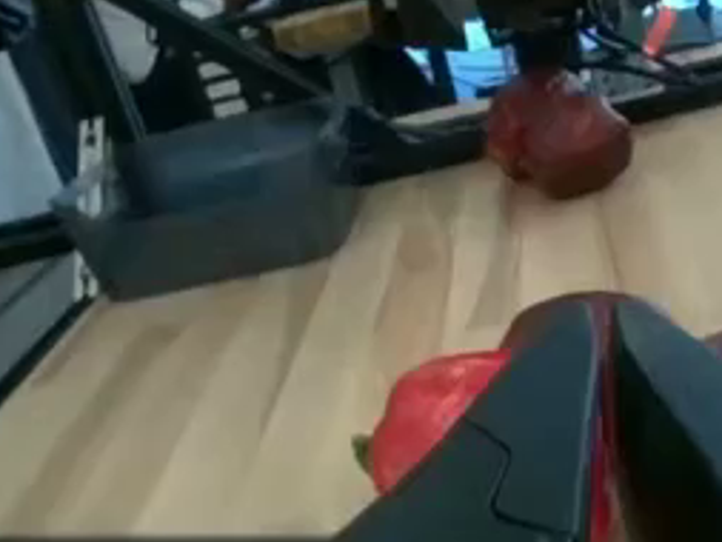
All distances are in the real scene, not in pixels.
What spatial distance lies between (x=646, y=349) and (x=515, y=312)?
0.426m

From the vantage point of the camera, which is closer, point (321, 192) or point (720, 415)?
point (720, 415)

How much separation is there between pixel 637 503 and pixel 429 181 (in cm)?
67.4

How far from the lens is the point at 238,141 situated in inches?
29.87

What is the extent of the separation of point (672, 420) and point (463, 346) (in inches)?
16.67

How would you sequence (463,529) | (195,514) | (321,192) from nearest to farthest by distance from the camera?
(463,529), (195,514), (321,192)

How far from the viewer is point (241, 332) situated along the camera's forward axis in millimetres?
599

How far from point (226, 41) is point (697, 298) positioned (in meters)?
0.451

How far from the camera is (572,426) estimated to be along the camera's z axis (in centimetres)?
7.2

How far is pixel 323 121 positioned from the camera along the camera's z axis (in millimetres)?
745

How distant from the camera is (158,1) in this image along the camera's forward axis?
0.749 meters

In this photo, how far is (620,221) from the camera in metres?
0.573

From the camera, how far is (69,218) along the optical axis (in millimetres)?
688

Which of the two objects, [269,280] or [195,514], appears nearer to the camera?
[195,514]

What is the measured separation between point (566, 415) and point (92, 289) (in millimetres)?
704

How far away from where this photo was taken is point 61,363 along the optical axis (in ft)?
2.098

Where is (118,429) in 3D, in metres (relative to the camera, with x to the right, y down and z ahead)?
(-0.126, 0.083, 0.535)

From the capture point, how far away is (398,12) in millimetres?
551

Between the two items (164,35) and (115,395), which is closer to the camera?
(115,395)

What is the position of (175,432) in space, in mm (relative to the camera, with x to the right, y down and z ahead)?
(-92, 82, 511)

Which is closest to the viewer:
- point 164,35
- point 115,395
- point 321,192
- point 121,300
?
point 115,395

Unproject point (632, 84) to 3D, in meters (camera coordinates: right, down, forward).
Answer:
(0.230, -0.158, 0.752)

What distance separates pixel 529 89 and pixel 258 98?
243 mm
